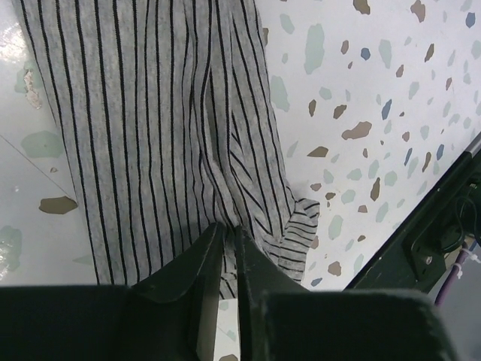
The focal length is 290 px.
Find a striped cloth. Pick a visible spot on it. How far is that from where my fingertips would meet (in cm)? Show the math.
Where the fingertips would meet: pixel (229, 231), depth ≈ 14.8 cm
Striped cloth: pixel (155, 84), depth ≈ 13.0 cm
Forward = object depth − fingertip depth = 13.0 − 14.8 = -1.8 cm
Right of the fingertips ≈ -3.2 cm
Down from the fingertips ≈ -6.8 cm
Distance = √(forward² + right² + down²) = √((-1.8)² + (-3.2)² + (-6.8)²) = 7.7 cm
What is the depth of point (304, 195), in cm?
20.3
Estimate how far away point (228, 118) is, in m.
0.143
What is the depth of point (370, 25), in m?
0.191
